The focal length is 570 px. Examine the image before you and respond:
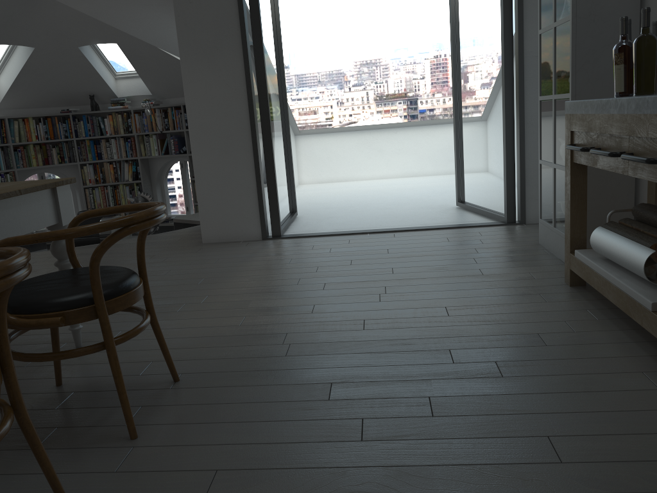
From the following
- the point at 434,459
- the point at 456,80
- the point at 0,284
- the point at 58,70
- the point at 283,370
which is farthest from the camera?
the point at 58,70

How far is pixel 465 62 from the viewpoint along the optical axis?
2749cm

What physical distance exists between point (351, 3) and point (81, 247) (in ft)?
58.2

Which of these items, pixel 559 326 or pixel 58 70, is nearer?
pixel 559 326

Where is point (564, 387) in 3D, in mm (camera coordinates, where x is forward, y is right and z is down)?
(1965, 817, 546)

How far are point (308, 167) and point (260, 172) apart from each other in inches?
156

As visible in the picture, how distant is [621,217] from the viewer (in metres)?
3.28

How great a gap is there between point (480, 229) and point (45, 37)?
6511 millimetres

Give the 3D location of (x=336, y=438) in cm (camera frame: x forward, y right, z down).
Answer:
(176, 2, 65)

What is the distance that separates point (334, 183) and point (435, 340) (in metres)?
6.14

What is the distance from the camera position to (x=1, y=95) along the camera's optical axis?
27.5 feet

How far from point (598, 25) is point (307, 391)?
2.50m

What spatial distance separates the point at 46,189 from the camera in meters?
2.39

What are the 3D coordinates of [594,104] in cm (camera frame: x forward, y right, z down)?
(252, 118, -55)

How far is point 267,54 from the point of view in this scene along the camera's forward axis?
38.3ft

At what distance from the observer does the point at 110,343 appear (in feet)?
5.99

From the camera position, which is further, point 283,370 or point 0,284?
point 283,370

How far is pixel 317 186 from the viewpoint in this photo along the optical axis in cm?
832

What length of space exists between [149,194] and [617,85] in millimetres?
8145

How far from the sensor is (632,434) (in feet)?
5.45

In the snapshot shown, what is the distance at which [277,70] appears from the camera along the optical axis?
11.5m

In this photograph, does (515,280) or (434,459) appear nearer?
(434,459)

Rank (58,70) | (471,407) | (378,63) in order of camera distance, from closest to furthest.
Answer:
(471,407)
(58,70)
(378,63)
